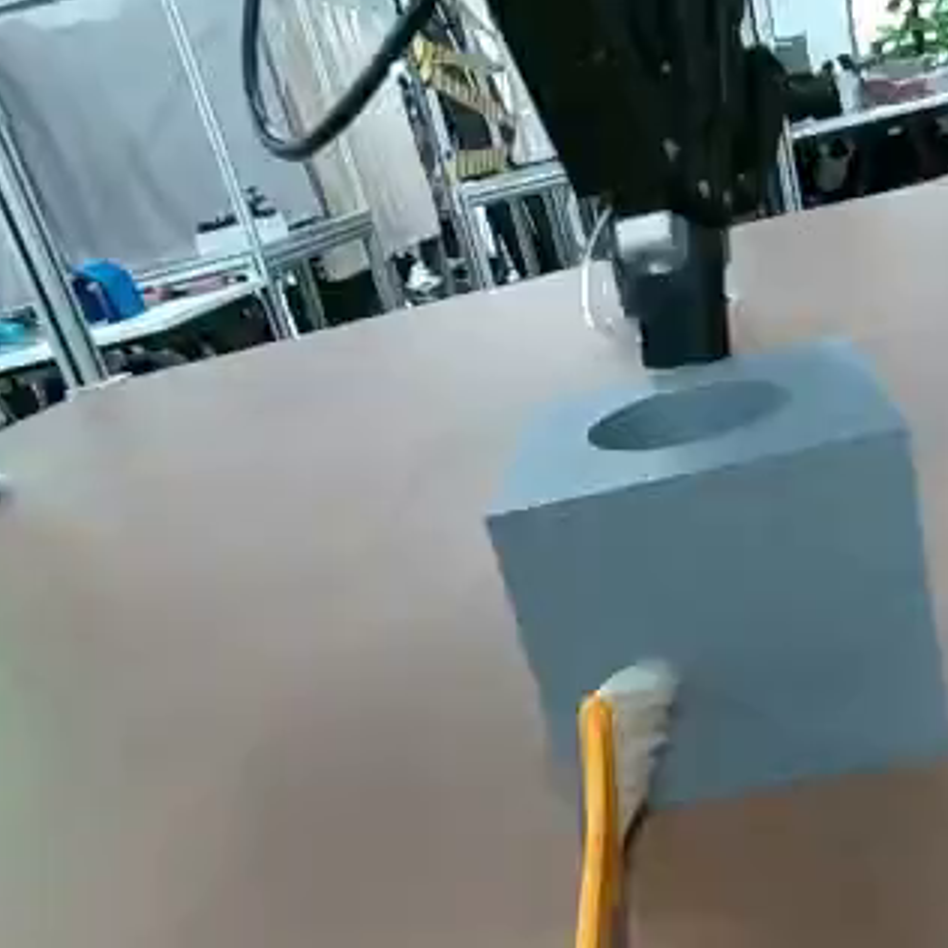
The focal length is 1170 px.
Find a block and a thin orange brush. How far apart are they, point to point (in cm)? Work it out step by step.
Block: at (724, 565), depth ≈ 24.5 cm
Thin orange brush: at (592, 868), depth ≈ 16.2 cm
Gap in the image plane ≈ 5.3 cm
Depth gap = 24.5 - 16.2 = 8.3 cm
Distance = √(gap in the image plane² + depth gap²) = √(5.3² + 8.3²) = 9.8 cm
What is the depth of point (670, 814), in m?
0.27
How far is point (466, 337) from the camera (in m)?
1.07
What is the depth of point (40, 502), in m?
0.81
